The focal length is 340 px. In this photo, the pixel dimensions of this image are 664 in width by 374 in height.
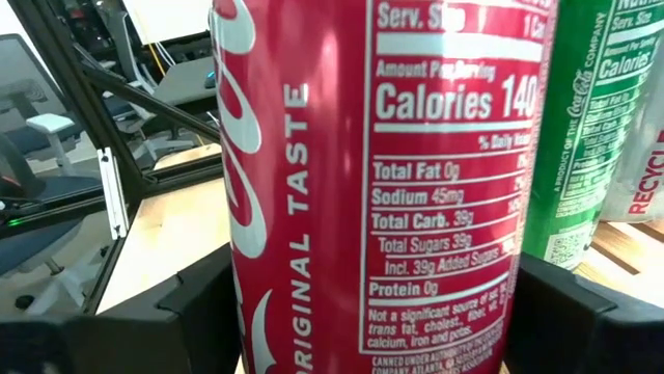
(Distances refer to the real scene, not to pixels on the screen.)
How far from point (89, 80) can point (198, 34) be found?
265.8 cm

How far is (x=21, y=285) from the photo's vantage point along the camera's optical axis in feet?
5.445

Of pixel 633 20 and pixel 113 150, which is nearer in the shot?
pixel 633 20

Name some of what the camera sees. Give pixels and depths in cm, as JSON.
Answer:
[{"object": "green can", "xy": [585, 124], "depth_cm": 10.5}, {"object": "red canned beverage", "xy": [374, 187], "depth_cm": 5.4}]

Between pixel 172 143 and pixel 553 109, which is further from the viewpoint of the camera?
pixel 172 143

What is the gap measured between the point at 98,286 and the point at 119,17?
2.830m

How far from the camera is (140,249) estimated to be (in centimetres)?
47.6

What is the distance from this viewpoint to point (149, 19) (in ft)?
8.560

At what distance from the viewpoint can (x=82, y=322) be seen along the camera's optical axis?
0.127ft

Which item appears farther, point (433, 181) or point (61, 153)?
point (61, 153)

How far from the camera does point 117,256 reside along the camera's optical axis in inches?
18.79

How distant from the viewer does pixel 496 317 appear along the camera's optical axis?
6.7 centimetres

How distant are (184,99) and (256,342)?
98.3cm

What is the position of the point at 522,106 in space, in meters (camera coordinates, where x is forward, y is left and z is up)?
(0.057, -0.032, 0.014)

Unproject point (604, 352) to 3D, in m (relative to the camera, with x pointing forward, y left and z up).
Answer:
(0.056, -0.045, -0.028)

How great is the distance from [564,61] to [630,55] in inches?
0.74

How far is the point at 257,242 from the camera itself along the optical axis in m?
0.063

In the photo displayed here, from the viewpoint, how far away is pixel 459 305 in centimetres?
6.1
